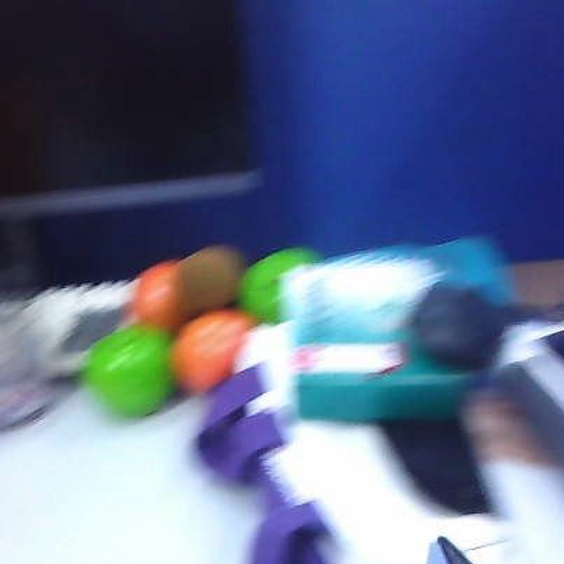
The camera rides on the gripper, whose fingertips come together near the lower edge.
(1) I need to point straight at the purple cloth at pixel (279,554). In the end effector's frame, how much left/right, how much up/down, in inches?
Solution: The gripper should go 0.9 in right and 7.7 in down.
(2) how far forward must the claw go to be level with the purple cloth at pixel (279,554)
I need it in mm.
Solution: 146 mm or so.
